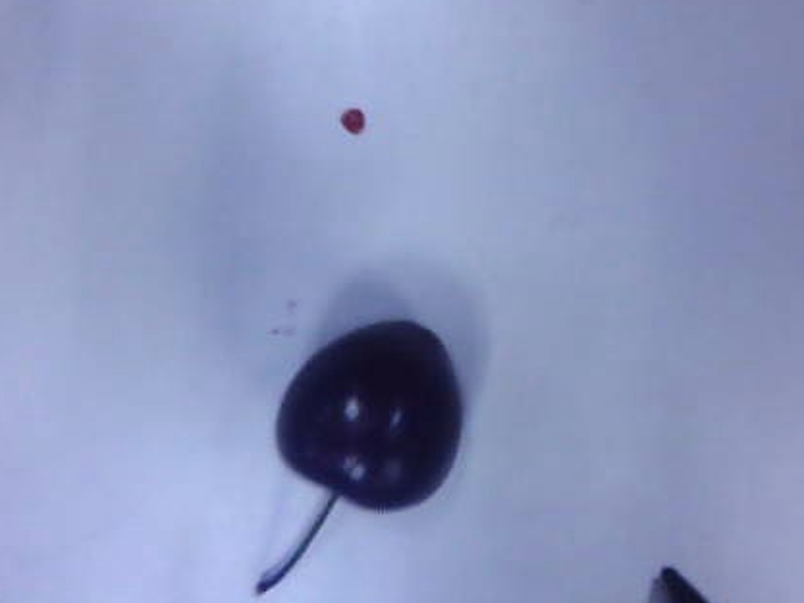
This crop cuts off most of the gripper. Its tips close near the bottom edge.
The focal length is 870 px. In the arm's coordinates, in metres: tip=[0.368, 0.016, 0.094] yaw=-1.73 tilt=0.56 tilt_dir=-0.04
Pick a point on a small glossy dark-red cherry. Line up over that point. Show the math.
Small glossy dark-red cherry: at (373, 415)
Where the gripper would land: (366, 474)
Gap right in the image ≈ 0.001 m
Gap up in the image ≈ 0.009 m
Image right, in the arm's axes = (cos(yaw), sin(yaw)) = (cos(-1.73), sin(-1.73)) = (-0.159, -0.987)
Image up, in the arm's axes = (-sin(yaw), cos(yaw)) = (0.987, -0.159)
Move = gap right × image right + gap up × image up = 0.001 × (-0.159, -0.987) + 0.009 × (0.987, -0.159) = (0.009, -0.002) m
Goal = tip + move = (0.368, 0.016) + (0.009, -0.002) = (0.377, 0.014) m
Length of the move = √(0.009² + (-0.002)²) = 0.009 m
Lined up before moving (within 0.02 m)? 0.009 < 0.02, so yes
